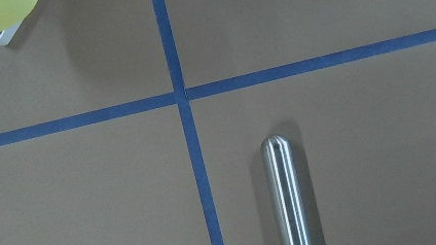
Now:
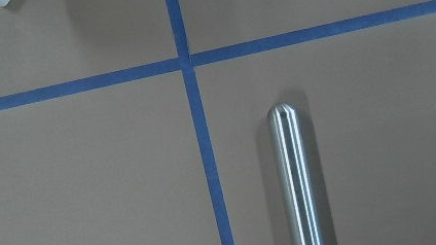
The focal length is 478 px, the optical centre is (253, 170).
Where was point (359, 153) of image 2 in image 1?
[351, 182]
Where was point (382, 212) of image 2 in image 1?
[374, 239]
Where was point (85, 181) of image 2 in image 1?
[85, 213]
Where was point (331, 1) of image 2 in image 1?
[321, 35]
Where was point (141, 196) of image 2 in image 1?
[139, 226]
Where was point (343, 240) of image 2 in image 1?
out of view
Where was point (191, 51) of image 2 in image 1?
[186, 86]
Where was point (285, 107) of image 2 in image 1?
[278, 139]
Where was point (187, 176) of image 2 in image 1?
[184, 206]
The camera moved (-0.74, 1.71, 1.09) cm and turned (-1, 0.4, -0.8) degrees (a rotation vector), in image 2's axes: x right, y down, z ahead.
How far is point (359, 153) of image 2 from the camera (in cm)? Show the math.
Same point in image 1: (351, 182)
Lens distortion: small
With the camera's turn undone = (351, 182) rotated by (1, -0.4, 0.8) degrees = (347, 175)
Shift in y = 175 - 153 = 22 px
Pixels from centre = 175 - 170 = 5 px
Depth = (focal length · move down - pixels from centre · move ahead) / shift = (478 · 1.71 - 5 · 1.09) / 22 = (817.38 - 5.45) / 22 = 811.93 / 22 = 36.9 cm
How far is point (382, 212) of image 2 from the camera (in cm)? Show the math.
Same point in image 1: (374, 239)
Lens distortion: small
With the camera's turn undone = (374, 239) rotated by (1, -0.4, 0.8) degrees = (369, 232)
Shift in y = 232 - 212 = 20 px
Pixels from centre = 232 - 170 = 62 px
Depth = (focal length · move down - pixels from centre · move ahead) / shift = (478 · 1.71 - 62 · 1.09) / 20 = (817.38 - 67.58) / 20 = 749.8 / 20 = 37.5 cm
